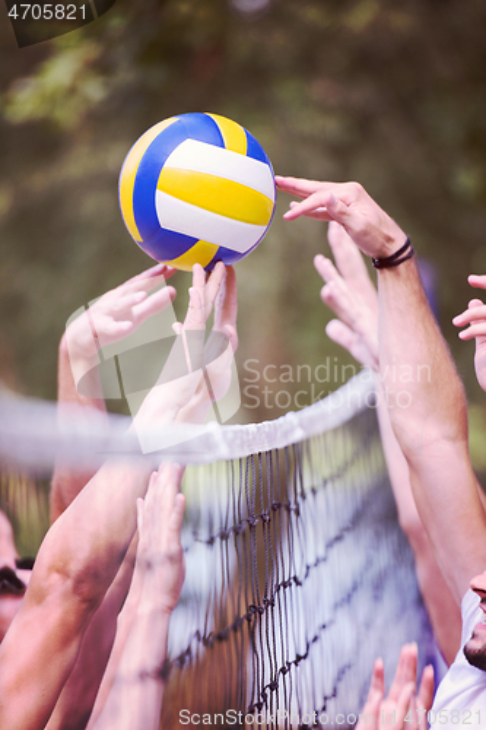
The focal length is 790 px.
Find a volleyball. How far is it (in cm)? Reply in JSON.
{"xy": [197, 191], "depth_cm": 105.2}
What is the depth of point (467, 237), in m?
1.456
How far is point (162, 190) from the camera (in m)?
1.051
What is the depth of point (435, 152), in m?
1.496
